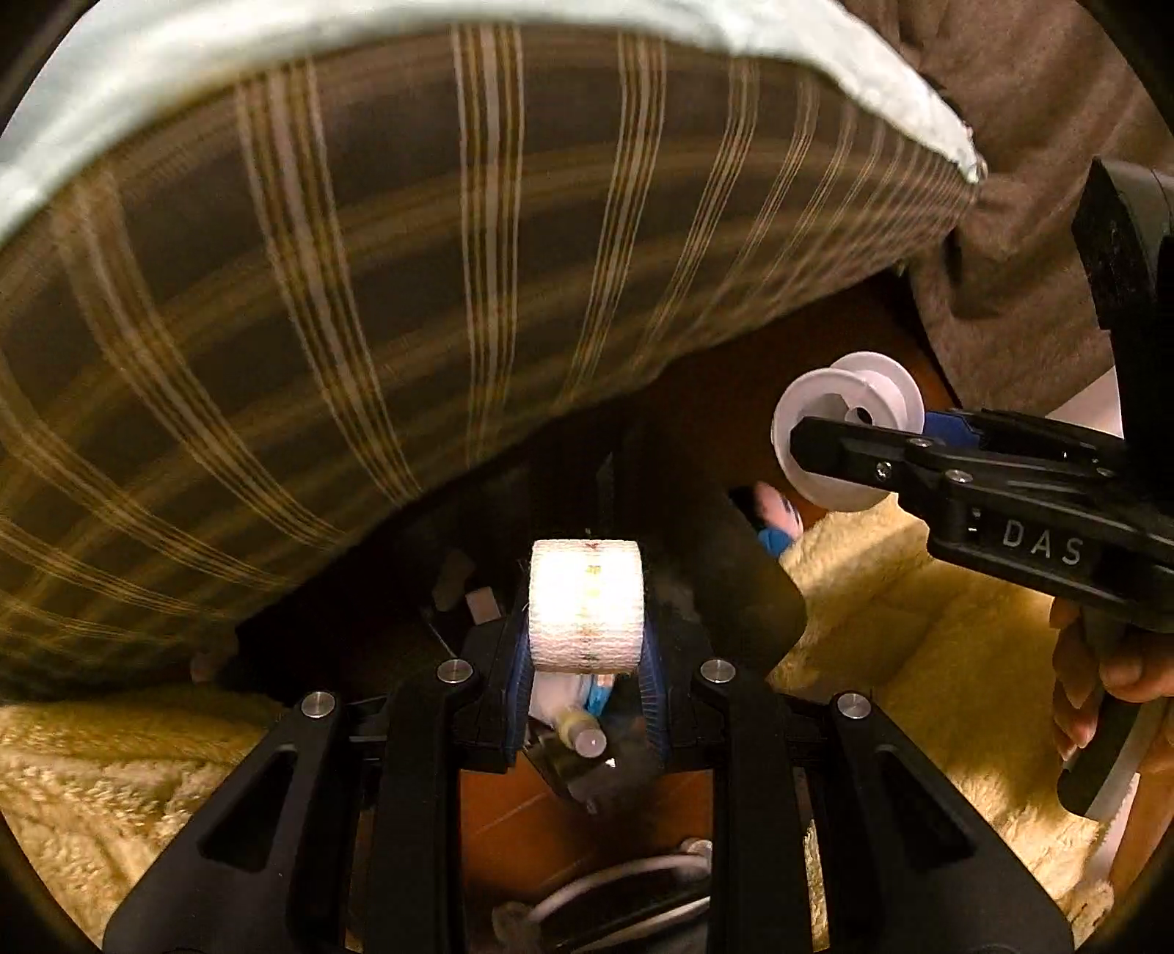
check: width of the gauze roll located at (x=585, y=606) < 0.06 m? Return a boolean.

True

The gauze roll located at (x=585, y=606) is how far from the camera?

0.095 m

